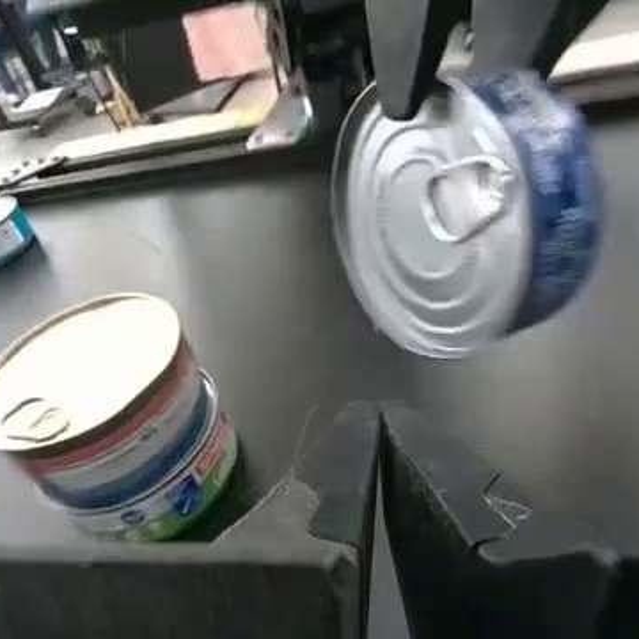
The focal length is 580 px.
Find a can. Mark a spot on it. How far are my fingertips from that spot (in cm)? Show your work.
Where the fingertips would meet: at (377, 425), depth ≈ 11.0 cm
Can: at (464, 183), depth ≈ 14.8 cm
Ahead = object depth − fingertip depth = 14.8 − 11.0 = 3.8 cm
Right of the fingertips ≈ 2.6 cm
Down from the fingertips ≈ -5.5 cm
Total distance = √(ahead² + right² + down²) = √(3.8² + 2.6² + (-5.5)²) = 7.2 cm
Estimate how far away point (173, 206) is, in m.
0.505
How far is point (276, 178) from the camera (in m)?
0.497
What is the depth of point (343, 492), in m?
0.069
